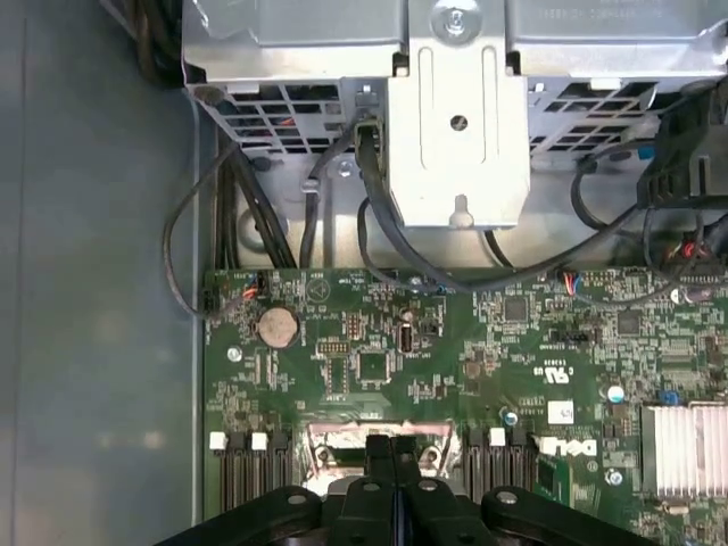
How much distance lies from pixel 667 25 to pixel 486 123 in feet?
0.24

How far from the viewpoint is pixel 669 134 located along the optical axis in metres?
0.18

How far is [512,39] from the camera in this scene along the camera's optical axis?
0.514 feet

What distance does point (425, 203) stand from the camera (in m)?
0.15

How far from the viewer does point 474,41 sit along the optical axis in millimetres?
155

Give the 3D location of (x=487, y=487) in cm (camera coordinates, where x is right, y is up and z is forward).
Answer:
(6.3, -10.5, 22.6)

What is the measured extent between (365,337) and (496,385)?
0.235ft

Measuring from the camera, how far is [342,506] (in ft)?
0.34

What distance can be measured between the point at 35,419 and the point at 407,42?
16.2cm

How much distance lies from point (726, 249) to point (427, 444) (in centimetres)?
18.3

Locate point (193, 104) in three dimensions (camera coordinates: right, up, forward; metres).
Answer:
(-0.085, 0.088, 0.228)

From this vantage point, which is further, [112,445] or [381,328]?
[381,328]

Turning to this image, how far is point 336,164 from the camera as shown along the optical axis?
0.25m

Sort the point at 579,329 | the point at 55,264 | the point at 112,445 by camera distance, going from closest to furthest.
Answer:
the point at 55,264 < the point at 112,445 < the point at 579,329

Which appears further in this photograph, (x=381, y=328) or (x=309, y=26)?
(x=381, y=328)

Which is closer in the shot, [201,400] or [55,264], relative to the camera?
[55,264]

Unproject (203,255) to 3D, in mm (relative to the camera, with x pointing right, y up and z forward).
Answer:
(-83, 12, 238)

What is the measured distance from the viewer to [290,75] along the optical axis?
0.16 m

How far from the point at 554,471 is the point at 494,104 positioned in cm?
16.2

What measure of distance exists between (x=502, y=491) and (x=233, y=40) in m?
0.17

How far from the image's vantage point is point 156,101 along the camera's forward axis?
189 millimetres

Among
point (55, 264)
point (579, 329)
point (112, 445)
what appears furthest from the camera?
point (579, 329)

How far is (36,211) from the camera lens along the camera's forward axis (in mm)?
115
